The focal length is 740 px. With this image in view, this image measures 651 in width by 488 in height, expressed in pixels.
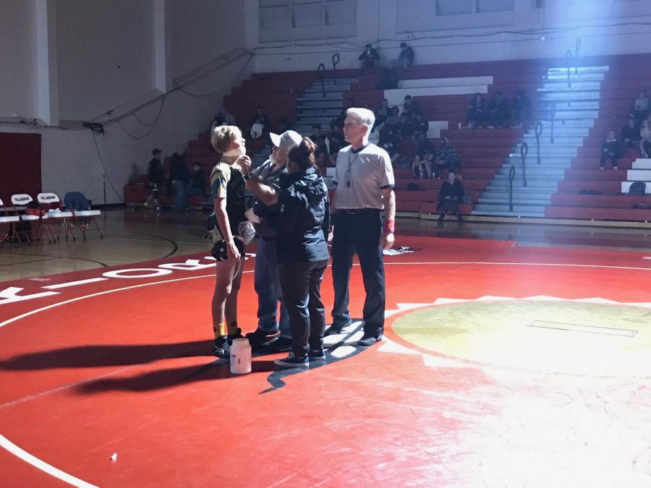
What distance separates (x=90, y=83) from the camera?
19.3 meters

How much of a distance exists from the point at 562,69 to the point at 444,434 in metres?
19.0

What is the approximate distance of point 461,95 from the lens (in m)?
20.7

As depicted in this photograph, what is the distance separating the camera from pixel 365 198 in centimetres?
541

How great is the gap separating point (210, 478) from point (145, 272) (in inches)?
231

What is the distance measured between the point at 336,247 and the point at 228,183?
3.57ft

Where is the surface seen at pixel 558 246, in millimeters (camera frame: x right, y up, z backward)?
(3643, -45, -11523)

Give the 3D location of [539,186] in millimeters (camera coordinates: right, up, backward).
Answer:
(5075, 1352, -17406)

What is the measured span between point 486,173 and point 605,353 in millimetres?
13241

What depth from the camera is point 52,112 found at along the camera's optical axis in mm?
17969

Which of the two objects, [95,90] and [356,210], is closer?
[356,210]

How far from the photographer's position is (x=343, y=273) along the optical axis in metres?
5.62

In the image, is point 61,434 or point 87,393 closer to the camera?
point 61,434

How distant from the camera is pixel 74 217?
12.9 meters

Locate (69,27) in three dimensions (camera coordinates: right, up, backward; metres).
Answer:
(-6.39, 5.41, -18.34)

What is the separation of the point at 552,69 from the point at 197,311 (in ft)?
55.8

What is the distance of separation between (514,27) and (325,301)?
677 inches

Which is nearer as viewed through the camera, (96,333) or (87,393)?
(87,393)

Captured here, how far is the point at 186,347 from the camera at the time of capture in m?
5.35

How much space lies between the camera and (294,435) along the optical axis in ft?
12.0

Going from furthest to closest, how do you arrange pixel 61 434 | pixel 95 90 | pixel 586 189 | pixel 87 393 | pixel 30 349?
pixel 95 90 → pixel 586 189 → pixel 30 349 → pixel 87 393 → pixel 61 434

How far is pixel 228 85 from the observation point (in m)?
24.6

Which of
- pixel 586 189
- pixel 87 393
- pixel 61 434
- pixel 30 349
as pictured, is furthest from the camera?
pixel 586 189
